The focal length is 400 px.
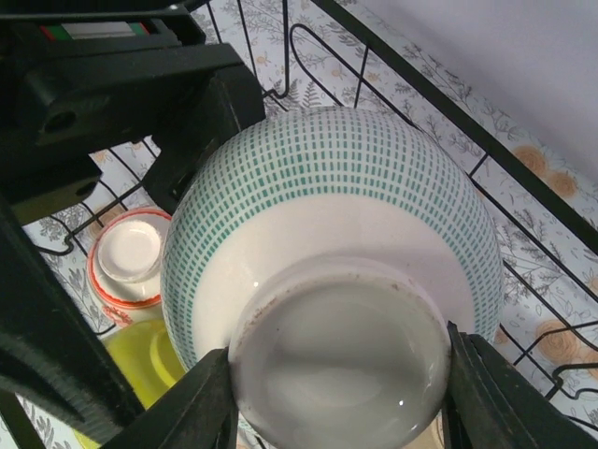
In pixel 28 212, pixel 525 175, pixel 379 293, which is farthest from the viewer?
pixel 525 175

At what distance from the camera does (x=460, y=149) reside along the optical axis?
41.6 centimetres

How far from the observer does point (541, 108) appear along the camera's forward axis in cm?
38.2

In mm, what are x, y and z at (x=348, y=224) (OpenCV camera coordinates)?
(11, 0, 91)

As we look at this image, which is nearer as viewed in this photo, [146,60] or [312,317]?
[312,317]

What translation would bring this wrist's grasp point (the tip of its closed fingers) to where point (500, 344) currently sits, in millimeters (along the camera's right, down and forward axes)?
(175, 74, 256)

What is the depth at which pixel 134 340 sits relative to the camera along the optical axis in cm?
27.0

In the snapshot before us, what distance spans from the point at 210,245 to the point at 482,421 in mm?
69

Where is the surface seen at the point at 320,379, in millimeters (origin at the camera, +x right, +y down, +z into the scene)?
(5, 34, 87)

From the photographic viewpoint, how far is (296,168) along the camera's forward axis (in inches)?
3.87

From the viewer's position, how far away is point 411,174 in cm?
9.8

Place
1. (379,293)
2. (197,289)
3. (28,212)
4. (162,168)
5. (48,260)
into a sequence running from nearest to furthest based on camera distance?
(379,293) → (197,289) → (28,212) → (162,168) → (48,260)

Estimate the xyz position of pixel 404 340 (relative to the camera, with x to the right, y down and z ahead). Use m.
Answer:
(0.022, 0.024, 0.082)

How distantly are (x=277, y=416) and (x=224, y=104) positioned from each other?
0.091 m

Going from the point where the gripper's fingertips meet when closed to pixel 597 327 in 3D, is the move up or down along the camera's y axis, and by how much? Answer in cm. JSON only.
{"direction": "down", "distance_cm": 6.0}

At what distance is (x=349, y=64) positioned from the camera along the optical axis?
0.460m

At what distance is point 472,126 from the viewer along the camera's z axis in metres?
0.257

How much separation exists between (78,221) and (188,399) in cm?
40.6

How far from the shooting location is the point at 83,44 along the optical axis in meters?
0.099

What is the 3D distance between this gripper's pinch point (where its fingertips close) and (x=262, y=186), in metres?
0.047

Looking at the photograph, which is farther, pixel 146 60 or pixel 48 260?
pixel 48 260

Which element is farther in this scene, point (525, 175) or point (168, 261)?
point (525, 175)

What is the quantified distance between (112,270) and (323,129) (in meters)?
0.257

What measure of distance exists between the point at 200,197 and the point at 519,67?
14.95 inches

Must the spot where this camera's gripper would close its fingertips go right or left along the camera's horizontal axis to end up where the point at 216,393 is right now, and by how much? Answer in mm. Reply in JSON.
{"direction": "left", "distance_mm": 23}

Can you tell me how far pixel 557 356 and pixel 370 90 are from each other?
1.061 feet

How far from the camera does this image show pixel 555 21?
31.1cm
